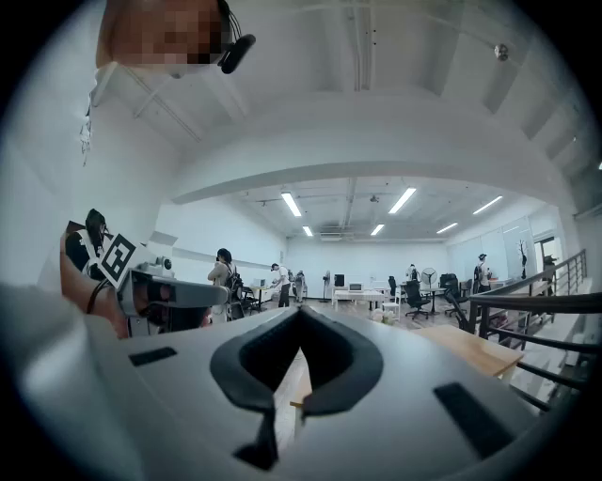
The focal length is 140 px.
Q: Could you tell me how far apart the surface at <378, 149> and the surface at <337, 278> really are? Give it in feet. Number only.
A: 15.9
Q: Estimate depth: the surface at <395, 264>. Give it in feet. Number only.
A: 17.4
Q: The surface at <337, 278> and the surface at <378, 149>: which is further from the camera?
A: surface at <337, 278>
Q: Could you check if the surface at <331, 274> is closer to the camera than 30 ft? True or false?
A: true
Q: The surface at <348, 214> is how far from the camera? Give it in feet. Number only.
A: 16.2
